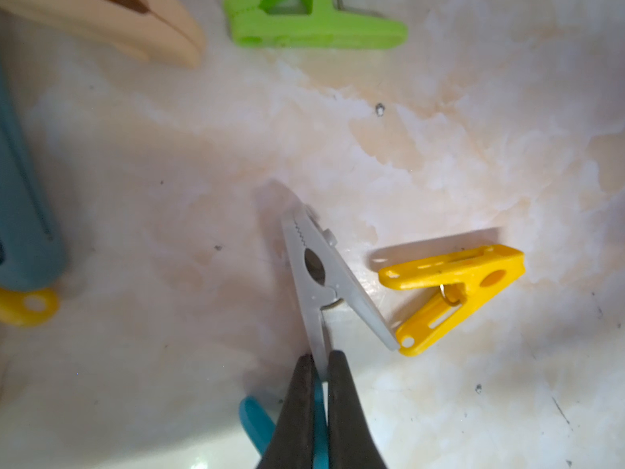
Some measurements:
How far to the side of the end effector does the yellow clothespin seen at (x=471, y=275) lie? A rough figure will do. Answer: 2 inches right
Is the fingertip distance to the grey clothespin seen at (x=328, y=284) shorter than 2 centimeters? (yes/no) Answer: No
